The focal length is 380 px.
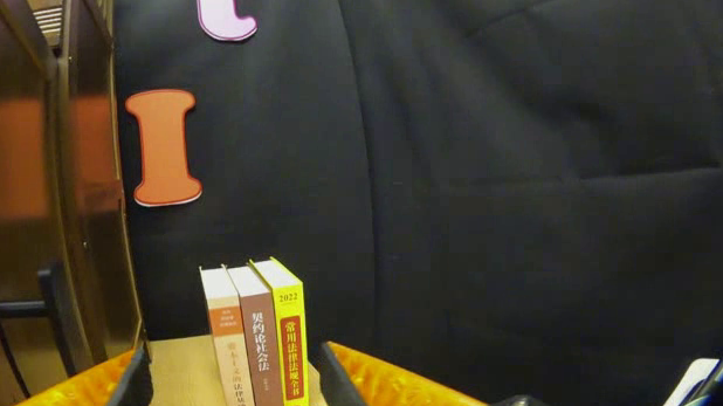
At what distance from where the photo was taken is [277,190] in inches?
37.91

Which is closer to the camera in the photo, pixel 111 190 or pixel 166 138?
pixel 111 190

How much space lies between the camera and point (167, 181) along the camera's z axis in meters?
0.815

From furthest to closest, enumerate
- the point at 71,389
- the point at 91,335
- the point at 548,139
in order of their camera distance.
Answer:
the point at 548,139 → the point at 91,335 → the point at 71,389

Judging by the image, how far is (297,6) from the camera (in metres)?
0.987

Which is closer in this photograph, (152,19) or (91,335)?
(91,335)

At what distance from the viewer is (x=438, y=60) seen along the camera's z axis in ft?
2.880

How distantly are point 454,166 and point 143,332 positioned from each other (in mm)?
847

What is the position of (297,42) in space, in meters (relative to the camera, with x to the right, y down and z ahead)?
(-0.157, -0.523, 0.983)

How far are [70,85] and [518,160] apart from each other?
793mm

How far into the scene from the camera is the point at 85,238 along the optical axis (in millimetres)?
324

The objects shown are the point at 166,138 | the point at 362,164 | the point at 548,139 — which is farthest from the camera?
the point at 362,164

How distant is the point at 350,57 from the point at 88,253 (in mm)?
971

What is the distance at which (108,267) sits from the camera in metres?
0.430

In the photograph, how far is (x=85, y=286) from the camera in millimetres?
309

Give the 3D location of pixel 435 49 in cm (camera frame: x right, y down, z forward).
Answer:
(21.7, -42.4, 87.8)

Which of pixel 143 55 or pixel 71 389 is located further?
pixel 143 55

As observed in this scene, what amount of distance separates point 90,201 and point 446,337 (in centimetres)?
88.9

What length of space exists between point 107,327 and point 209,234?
0.537m

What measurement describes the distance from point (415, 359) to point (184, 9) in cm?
129.6

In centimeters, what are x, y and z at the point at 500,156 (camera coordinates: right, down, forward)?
(31.3, -10.6, 78.5)

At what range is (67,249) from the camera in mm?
291

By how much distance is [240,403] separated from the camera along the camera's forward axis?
1.550 ft
